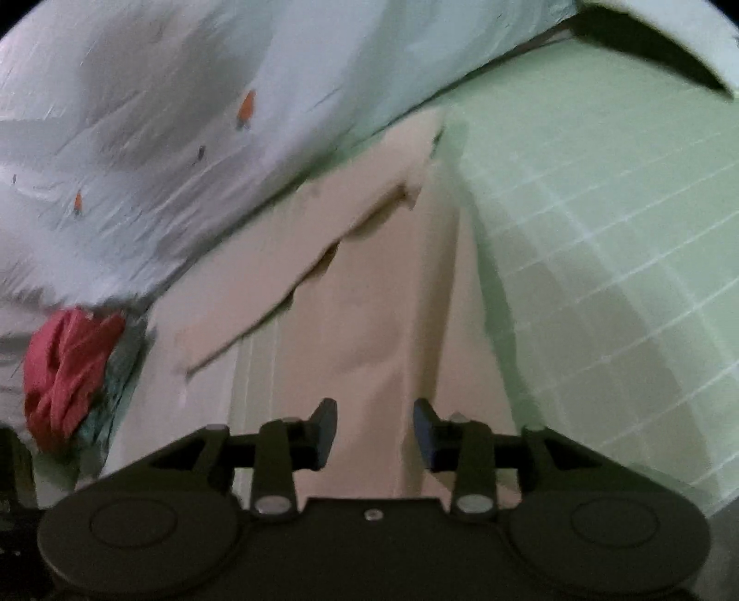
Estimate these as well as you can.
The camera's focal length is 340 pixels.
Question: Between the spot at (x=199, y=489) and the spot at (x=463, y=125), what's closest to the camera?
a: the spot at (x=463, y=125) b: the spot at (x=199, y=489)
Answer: b

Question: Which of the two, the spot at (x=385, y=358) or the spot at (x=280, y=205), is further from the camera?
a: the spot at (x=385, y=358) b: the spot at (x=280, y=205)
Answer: b

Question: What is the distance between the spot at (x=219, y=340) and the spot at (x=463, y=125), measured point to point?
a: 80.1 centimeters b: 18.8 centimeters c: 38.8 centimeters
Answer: c

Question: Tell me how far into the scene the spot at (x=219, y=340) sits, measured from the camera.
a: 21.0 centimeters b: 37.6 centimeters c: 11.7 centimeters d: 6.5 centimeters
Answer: b

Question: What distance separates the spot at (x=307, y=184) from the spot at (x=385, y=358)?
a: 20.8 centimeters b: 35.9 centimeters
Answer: b

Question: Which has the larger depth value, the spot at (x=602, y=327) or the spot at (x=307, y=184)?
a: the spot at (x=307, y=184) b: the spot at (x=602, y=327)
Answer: a

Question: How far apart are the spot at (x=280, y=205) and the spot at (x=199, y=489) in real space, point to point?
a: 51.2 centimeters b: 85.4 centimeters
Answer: a

